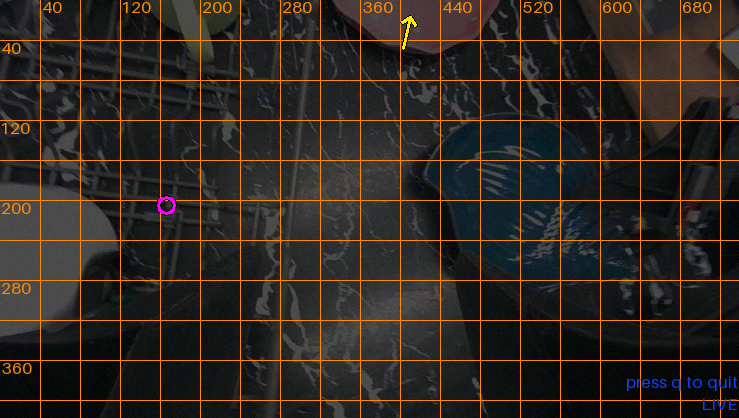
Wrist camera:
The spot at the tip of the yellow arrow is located 12.3 inches from the end effector's fingertips.
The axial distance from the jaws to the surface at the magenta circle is 4.6 inches.
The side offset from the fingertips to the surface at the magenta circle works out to 6.2 inches to the left.
